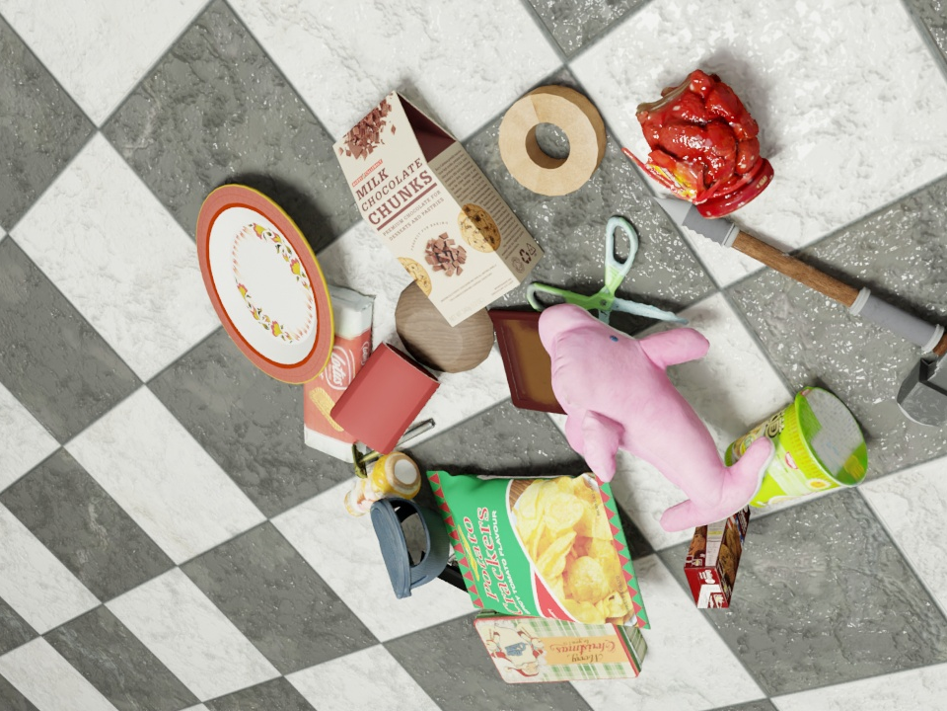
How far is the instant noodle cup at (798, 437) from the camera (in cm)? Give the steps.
Opposite edges: (749, 504), (865, 439)
Actual size ≈ 12.8 cm
Apparent size = √((865 − 749)² + (504 − 439)²) = 133 px
Focal length ≈ 910 px
Distance from the camera = focal length × actual size / apparent size = 910 × 12.8 / 133 = 87.6 cm
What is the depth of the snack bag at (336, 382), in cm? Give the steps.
Opposite edges: (352, 289), (323, 452)
Actual size ≈ 19.3 cm
Apparent size = √((352 − 323)² + (452 − 289)²) = 166 px
Distance from the camera = focal length × actual size / apparent size = 910 × 19.3 / 166 = 105.8 cm
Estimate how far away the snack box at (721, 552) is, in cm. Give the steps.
Opposite edges: (744, 508), (720, 608)
Actual size ≈ 10.4 cm
Apparent size = √((744 − 720)² + (608 − 508)²) = 103 px
Distance from the camera = focal length × actual size / apparent size = 910 × 10.4 / 103 = 91.9 cm
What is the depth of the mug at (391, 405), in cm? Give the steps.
Opposite edges: (412, 359), (354, 439)
Actual size ≈ 10.9 cm
Apparent size = √((412 − 354)² + (439 − 359)²) = 99 px
Distance from the camera = focal length × actual size / apparent size = 910 × 10.9 / 99 = 100.2 cm
